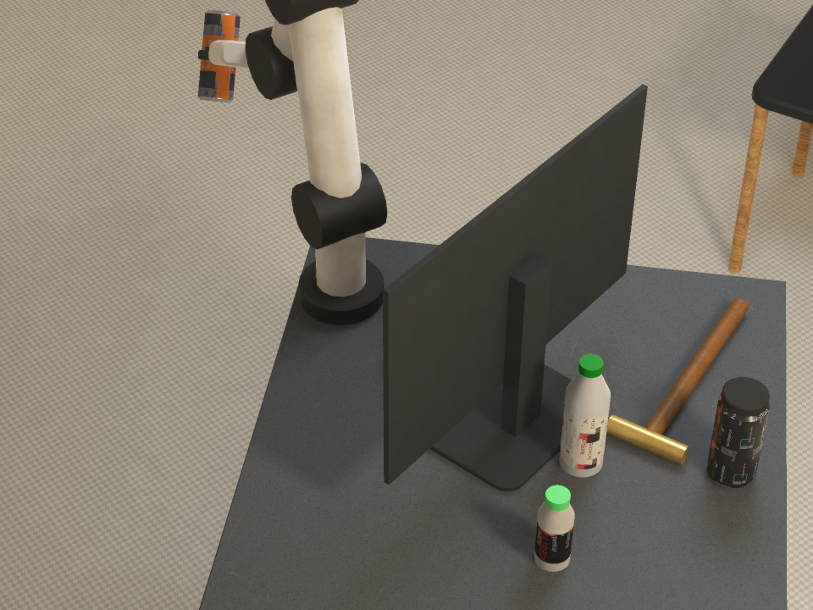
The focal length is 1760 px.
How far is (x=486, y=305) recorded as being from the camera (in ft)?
7.022

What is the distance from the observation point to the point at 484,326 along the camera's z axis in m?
2.162

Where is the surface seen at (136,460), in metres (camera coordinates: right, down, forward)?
(-0.510, 0.294, 3.329)

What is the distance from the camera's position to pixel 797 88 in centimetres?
344.1

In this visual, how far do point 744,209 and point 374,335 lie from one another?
1378mm

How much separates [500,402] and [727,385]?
323mm

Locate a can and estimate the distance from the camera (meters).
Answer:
(211,73), 2.631 meters

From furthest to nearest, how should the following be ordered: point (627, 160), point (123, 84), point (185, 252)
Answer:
1. point (123, 84)
2. point (185, 252)
3. point (627, 160)

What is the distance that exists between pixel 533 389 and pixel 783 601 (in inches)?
16.40

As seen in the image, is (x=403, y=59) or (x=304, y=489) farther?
(x=403, y=59)

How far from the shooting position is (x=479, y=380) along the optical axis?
7.282 feet

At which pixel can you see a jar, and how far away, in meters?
[738,432], 2.193 meters

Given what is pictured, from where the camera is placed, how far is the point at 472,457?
7.526 ft

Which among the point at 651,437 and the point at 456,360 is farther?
the point at 651,437

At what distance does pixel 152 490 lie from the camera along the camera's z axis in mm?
3272

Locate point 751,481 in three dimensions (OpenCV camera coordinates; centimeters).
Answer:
(44.4, 22.7, 226.7)

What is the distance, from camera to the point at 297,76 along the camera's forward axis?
7.534 ft

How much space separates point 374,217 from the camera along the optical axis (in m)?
2.402

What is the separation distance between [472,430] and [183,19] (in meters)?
2.381
